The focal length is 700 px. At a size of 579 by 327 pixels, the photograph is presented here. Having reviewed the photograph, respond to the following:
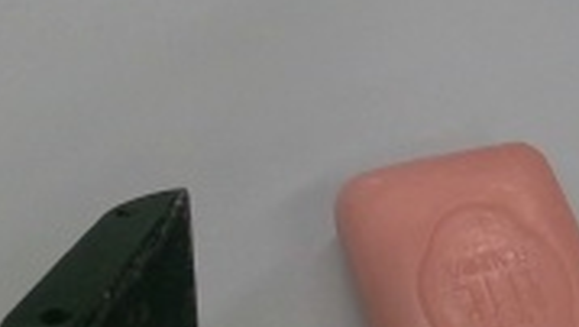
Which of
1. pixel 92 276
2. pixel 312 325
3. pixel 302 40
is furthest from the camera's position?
pixel 302 40

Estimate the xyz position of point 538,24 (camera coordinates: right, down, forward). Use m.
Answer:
(0.080, -0.044, 0.220)

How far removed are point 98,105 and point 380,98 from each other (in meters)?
0.082

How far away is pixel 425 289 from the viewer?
0.146 meters

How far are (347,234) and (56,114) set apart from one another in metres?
0.097

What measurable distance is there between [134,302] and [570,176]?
14.8cm

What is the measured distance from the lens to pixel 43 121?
8.13 inches

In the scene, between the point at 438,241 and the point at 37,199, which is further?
the point at 37,199

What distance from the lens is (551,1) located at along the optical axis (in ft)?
0.737

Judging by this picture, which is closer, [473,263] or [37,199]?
[473,263]

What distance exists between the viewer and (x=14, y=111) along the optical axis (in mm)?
209

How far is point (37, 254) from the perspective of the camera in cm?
18.5

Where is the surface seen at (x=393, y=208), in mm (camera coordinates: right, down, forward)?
(24, 10, 156)

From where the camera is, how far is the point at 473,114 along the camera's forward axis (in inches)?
7.98

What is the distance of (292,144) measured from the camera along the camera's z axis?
0.200 m

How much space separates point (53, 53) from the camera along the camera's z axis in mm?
219

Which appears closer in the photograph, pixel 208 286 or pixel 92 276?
pixel 92 276

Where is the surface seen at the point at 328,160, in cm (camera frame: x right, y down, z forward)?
(1.1, -0.1, 19.7)

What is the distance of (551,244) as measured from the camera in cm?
15.0

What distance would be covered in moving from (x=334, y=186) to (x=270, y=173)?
0.018 meters

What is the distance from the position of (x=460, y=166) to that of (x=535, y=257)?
0.089ft

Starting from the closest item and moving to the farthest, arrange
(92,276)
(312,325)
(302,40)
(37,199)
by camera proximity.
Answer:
(92,276) → (312,325) → (37,199) → (302,40)

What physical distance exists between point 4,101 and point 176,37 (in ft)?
0.173
